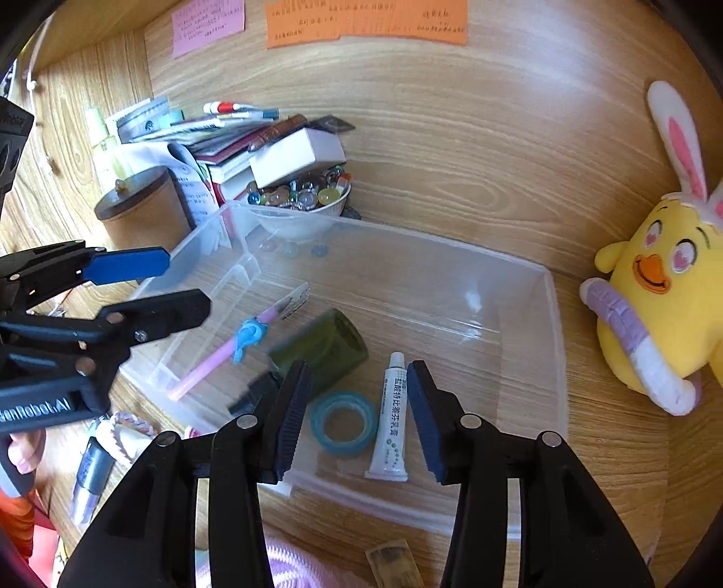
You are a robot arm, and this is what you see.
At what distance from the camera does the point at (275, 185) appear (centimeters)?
About 25.3 centimeters.
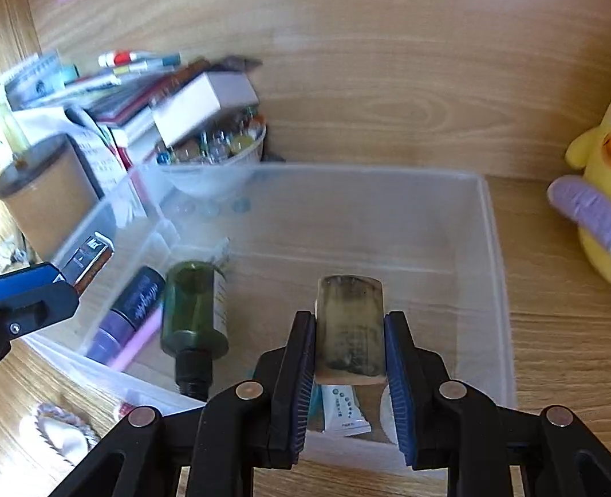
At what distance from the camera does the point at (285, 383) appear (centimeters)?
About 8.0 centimeters.
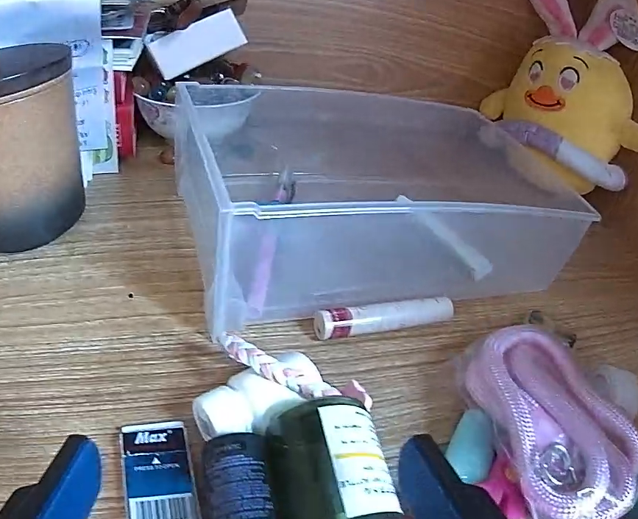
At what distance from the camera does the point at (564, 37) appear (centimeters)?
About 39.5 centimeters.
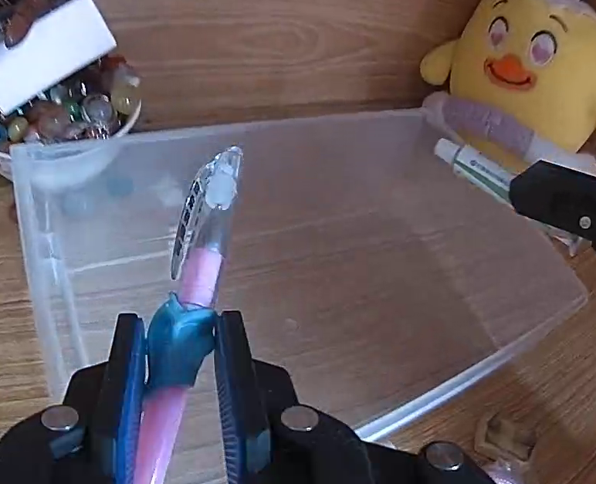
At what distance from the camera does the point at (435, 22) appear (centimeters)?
About 39.5 centimeters.
